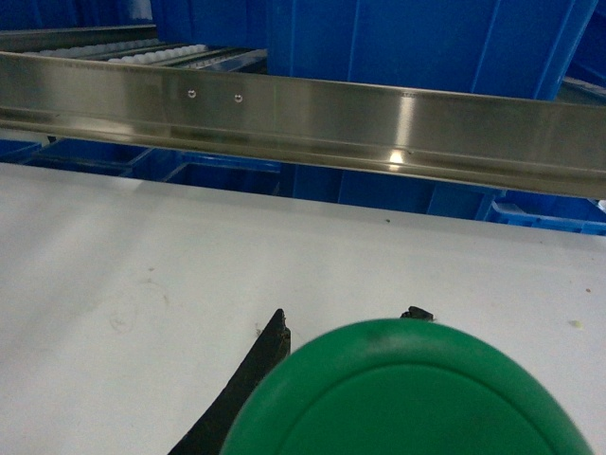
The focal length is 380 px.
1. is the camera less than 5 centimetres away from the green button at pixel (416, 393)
no
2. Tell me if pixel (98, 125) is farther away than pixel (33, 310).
yes
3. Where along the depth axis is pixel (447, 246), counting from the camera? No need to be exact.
48 centimetres
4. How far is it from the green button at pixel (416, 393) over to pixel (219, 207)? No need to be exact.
49 centimetres
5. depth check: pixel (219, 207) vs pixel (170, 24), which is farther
pixel (170, 24)
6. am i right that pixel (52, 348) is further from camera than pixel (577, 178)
no
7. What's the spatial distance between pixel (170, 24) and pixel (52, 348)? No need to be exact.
79 centimetres
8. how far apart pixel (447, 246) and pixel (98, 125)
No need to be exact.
47 centimetres
